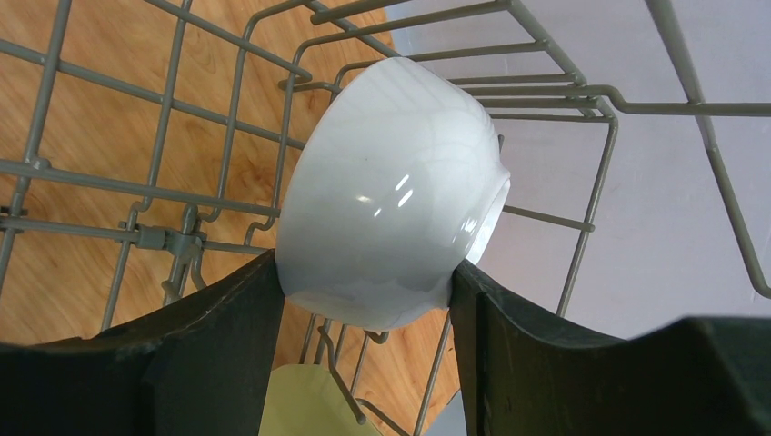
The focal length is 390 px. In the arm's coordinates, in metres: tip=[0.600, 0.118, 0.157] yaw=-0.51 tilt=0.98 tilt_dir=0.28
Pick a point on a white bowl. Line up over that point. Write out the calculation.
White bowl: pixel (397, 191)
Where the gripper would land: (365, 262)
Offset right in the picture ≈ -0.013 m, after correcting for the viewing angle (in raw pixels, the point is right of the landing spot)
Offset up in the picture ≈ 0.033 m
Picture right, in the arm's axes = (cos(yaw), sin(yaw)) = (cos(-0.51), sin(-0.51)) = (0.873, -0.488)
Picture up, in the arm's axes = (-sin(yaw), cos(yaw)) = (0.488, 0.873)
Move = offset right × picture right + offset up × picture up = -0.013 × (0.873, -0.488) + 0.033 × (0.488, 0.873) = (0.005, 0.035) m
Goal = tip + move = (0.600, 0.118) + (0.005, 0.035) = (0.605, 0.153) m
Length of the move = √(0.005² + 0.035²) = 0.035 m
Lined up before the move (within 0.02 m)? 0.035 ≥ 0.02, so no
